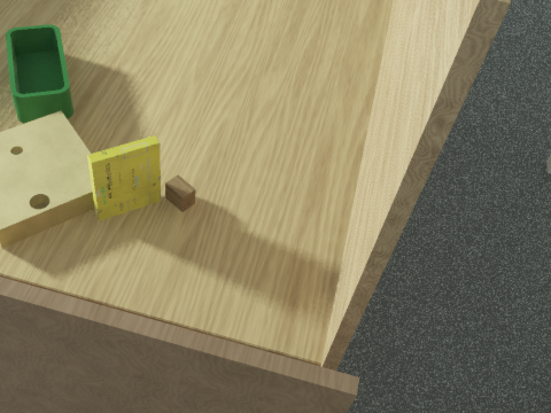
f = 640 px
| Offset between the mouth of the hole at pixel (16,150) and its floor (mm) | 9 |
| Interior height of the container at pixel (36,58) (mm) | 55 |
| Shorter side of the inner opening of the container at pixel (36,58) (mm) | 81 |
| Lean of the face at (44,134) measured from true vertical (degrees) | 90 |
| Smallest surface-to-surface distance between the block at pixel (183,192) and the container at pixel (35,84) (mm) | 253 |
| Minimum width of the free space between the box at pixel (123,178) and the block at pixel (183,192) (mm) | 9 |
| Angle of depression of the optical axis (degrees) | 51 |
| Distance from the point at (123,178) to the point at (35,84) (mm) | 354 |
